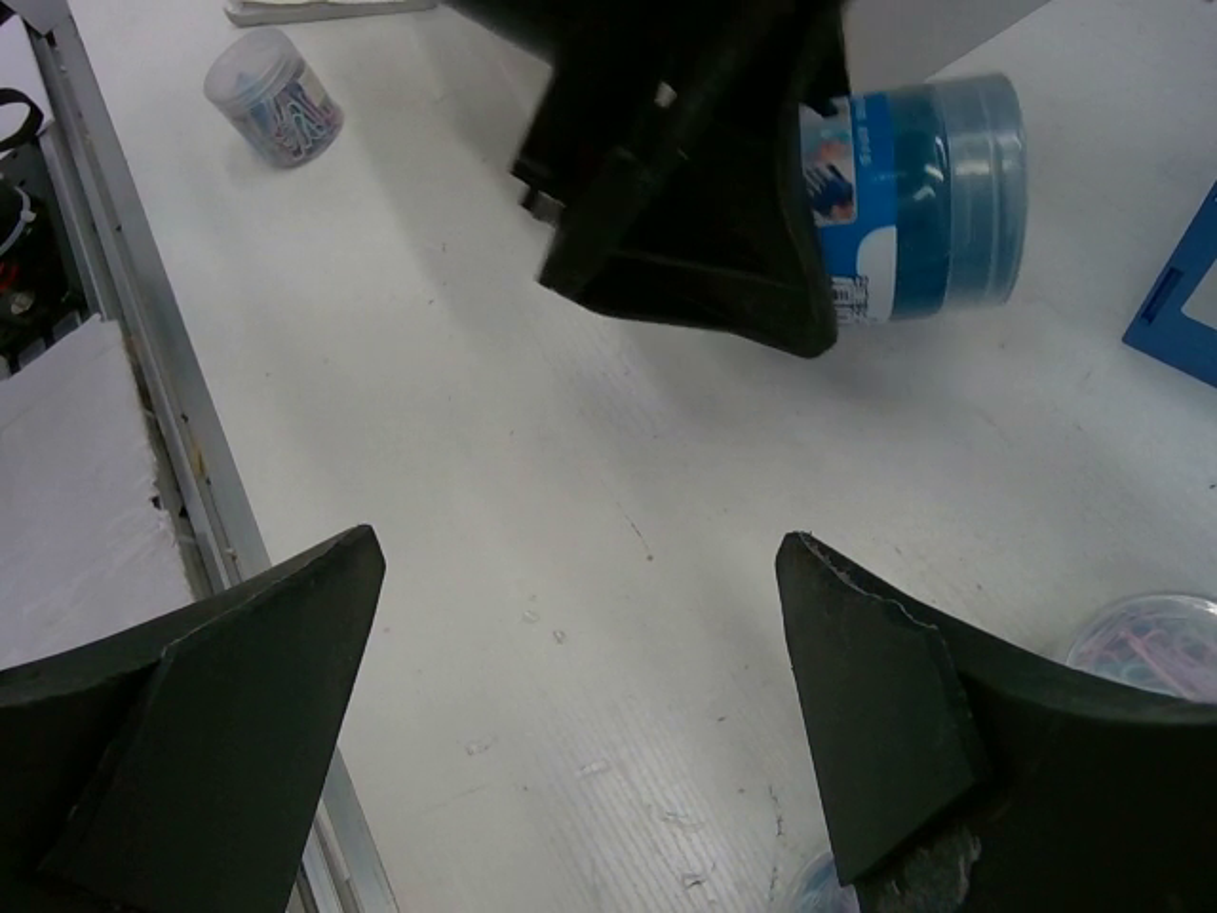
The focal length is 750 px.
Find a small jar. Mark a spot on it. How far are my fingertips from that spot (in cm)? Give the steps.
Where the fingertips would meet: at (577, 550), depth ≈ 14.9 cm
Small jar: at (259, 84), depth ≈ 42.7 cm
Ahead = object depth - fingertip depth = 42.7 - 14.9 = 27.8 cm
Right of the fingertips ≈ -19.6 cm
Down from the fingertips ≈ -23.8 cm
Total distance = √(ahead² + right² + down²) = √(27.8² + (-19.6)² + (-23.8)²) = 41.5 cm
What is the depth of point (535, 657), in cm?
29.9
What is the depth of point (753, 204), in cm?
17.0
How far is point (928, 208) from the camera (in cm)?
19.0
